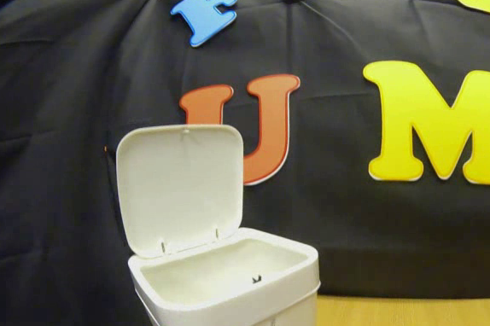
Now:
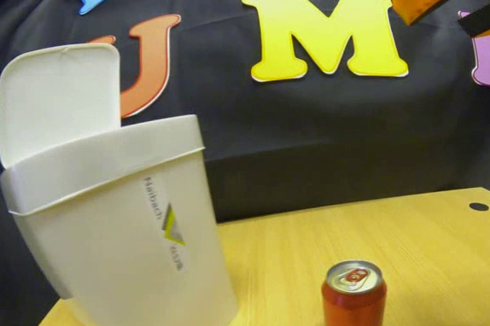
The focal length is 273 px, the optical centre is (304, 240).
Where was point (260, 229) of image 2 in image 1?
[349, 311]
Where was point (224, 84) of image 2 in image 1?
[341, 173]
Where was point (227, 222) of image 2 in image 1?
[323, 296]
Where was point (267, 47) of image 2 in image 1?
[387, 139]
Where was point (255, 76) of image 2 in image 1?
[373, 173]
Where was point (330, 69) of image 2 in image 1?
[446, 173]
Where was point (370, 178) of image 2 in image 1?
[460, 280]
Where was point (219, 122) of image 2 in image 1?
[333, 212]
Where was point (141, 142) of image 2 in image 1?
[269, 286]
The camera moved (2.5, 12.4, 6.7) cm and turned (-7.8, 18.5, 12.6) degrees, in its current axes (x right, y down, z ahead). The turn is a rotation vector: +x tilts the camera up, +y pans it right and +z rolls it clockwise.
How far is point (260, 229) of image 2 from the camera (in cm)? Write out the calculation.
In image 1: (349, 311)
Lens distortion: too large to triangulate
Depth ≈ 58.0 cm
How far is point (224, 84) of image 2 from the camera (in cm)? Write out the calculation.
In image 1: (341, 173)
Lens distortion: too large to triangulate
Depth ≈ 43.1 cm
